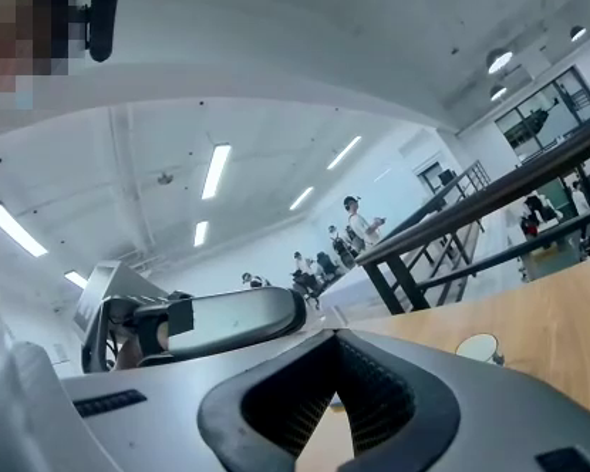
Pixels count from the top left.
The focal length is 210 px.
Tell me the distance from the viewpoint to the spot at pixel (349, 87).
About 1.58 m.
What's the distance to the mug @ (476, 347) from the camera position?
About 0.26 m.
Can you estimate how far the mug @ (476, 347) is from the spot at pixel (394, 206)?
About 5.20 m.
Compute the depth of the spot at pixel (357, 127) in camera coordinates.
About 4.75 m.
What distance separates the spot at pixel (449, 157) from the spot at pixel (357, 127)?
About 2.34 m.
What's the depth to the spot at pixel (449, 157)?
About 3.86 m.
